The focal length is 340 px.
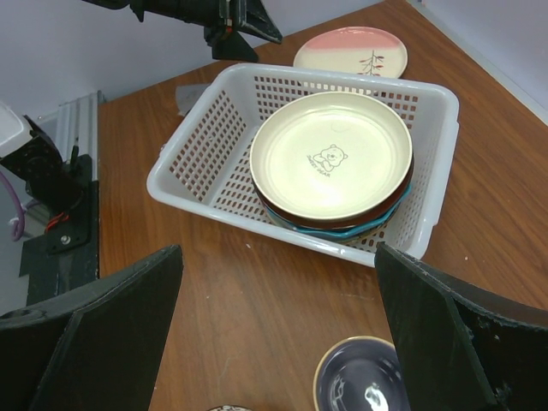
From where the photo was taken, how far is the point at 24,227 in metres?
0.561

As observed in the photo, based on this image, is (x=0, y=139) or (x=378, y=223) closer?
(x=378, y=223)

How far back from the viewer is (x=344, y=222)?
371mm

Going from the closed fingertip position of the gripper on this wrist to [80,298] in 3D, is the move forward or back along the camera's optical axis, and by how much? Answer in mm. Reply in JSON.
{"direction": "back", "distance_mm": 64}

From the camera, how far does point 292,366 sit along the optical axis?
15.24 inches

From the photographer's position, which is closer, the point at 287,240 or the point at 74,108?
the point at 287,240

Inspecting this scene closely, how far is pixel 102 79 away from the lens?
0.724 metres

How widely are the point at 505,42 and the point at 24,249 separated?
2.823ft

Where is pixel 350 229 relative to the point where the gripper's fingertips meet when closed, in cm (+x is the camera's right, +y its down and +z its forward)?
(7.9, 0.3, 22.7)

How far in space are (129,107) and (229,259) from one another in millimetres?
438

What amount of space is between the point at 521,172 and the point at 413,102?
18.1 cm

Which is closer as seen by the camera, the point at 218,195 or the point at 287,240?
the point at 287,240

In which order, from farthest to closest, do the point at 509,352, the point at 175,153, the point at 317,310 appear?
the point at 175,153
the point at 317,310
the point at 509,352

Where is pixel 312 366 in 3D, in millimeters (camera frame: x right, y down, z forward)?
(36, 178, 383)

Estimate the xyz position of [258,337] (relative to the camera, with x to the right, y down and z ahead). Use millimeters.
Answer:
(-28, 155, 411)

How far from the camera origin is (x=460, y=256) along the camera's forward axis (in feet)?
1.365

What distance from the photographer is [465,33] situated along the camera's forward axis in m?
0.626

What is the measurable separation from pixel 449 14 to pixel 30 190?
0.806 meters

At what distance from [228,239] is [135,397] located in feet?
1.279

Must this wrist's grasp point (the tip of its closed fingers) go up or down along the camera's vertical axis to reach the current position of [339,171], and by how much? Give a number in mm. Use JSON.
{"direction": "up", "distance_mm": 67}

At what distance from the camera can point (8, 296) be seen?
502mm

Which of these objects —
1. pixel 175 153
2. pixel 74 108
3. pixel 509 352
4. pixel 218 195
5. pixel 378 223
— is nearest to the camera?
pixel 509 352

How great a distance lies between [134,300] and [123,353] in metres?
0.015

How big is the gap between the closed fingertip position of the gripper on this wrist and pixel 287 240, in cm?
20.5

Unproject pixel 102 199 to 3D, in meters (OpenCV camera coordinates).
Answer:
(-0.309, -0.020, 0.579)

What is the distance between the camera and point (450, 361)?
0.083 meters

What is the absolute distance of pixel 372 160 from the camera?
1.360ft
